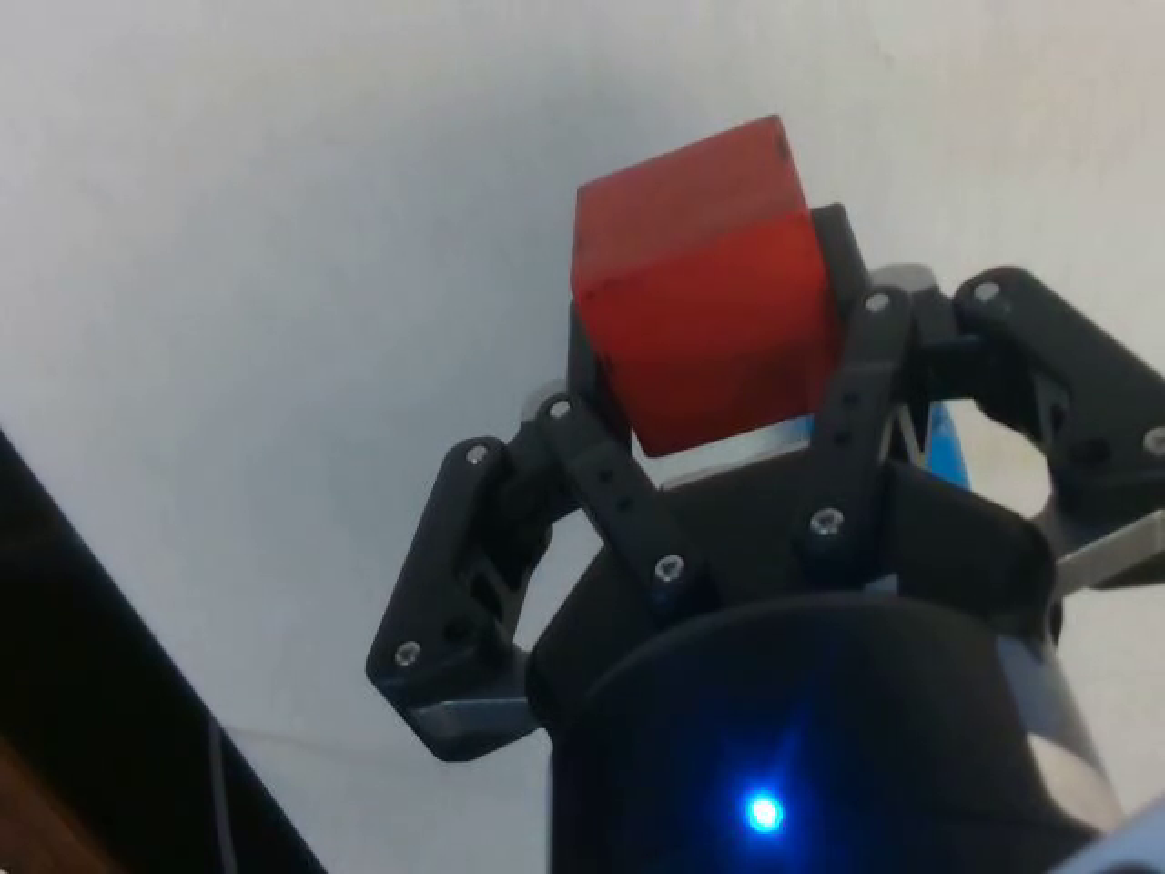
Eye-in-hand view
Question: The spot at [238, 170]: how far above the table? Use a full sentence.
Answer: The spot at [238, 170] is 0.0 cm above the table.

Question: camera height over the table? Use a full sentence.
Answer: The camera is 35.9 cm above the table.

